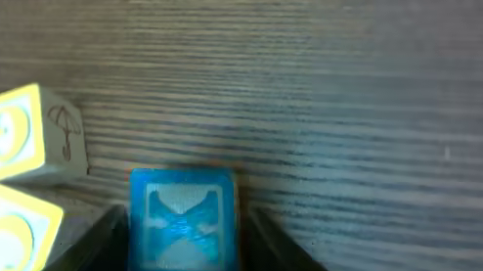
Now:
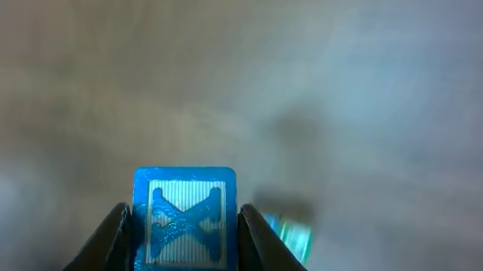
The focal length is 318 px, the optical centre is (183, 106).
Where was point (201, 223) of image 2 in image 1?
moved
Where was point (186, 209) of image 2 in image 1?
moved
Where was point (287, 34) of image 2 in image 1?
out of view
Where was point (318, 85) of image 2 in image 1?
out of view
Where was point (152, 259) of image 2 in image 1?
moved
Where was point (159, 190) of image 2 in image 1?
moved
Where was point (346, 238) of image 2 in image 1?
out of view
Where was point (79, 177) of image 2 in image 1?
out of view
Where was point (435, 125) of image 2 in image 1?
out of view
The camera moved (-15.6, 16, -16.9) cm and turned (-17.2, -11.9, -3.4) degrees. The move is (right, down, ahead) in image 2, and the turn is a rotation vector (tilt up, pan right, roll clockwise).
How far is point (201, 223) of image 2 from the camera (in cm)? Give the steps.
Match in image 1: it moved, so can't triangulate
Estimated depth ≈ 8.8 cm
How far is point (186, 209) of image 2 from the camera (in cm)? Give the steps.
Match in image 1: it moved, so can't triangulate
Estimated depth ≈ 8.9 cm
